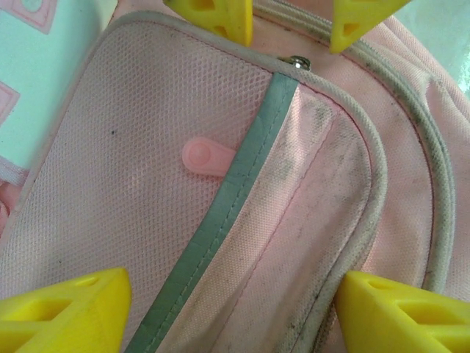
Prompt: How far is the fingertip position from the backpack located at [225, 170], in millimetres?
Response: 37 mm.

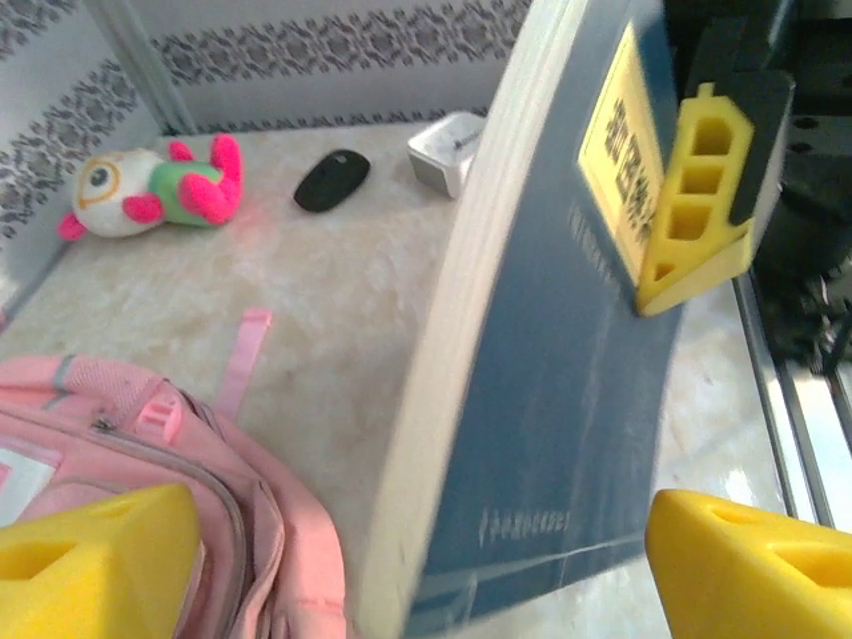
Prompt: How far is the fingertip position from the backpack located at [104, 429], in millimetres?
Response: 390 mm.

